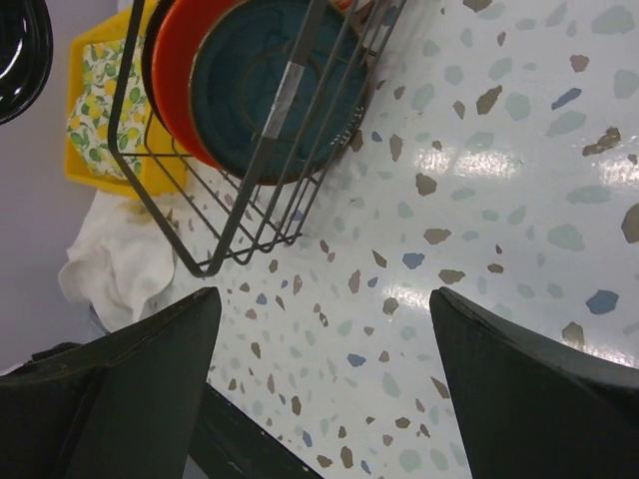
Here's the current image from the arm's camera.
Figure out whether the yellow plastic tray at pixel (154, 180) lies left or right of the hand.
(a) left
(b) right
a

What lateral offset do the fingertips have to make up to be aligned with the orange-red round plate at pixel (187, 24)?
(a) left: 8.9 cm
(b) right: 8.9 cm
a

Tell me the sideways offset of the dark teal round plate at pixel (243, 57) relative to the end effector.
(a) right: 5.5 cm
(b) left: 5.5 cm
b

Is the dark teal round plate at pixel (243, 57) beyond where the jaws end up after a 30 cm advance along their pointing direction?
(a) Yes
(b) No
b

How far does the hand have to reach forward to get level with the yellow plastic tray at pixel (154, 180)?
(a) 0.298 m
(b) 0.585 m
a

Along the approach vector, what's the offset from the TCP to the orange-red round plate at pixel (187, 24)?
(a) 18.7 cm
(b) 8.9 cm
a

